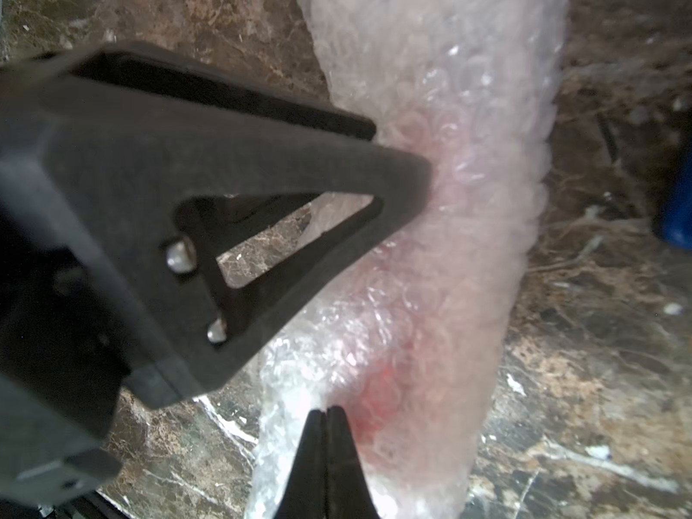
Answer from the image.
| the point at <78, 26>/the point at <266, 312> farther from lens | The point at <78, 26> |
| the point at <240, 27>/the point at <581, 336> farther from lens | The point at <240, 27> |
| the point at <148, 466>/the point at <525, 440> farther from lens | The point at <148, 466> |
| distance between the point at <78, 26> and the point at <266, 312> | 10 in |
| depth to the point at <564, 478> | 5 in |
